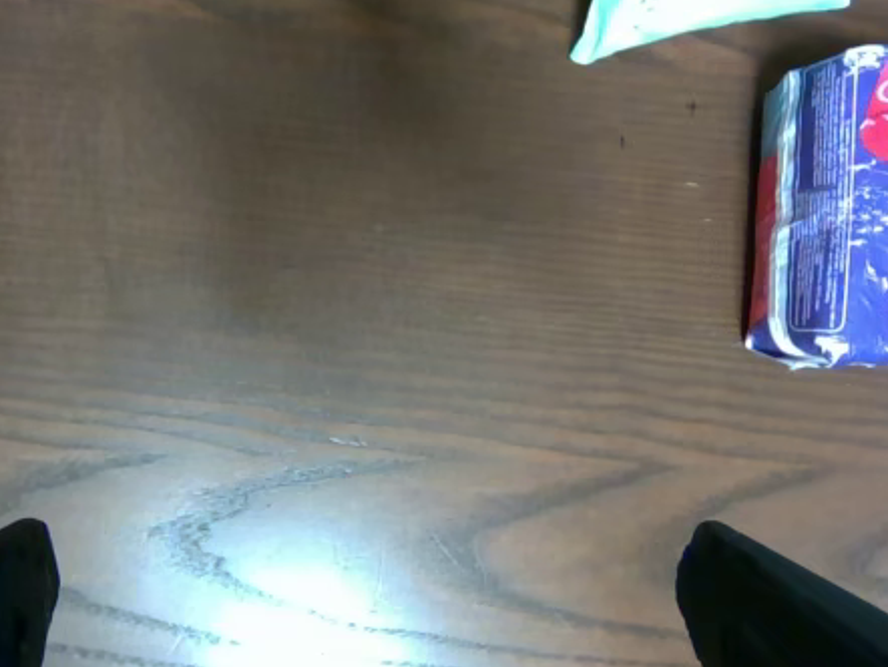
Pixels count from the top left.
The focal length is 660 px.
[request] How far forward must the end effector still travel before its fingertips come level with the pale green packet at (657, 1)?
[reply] 10.0 inches
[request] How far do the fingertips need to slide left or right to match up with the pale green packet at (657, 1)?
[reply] right: 5.2 inches
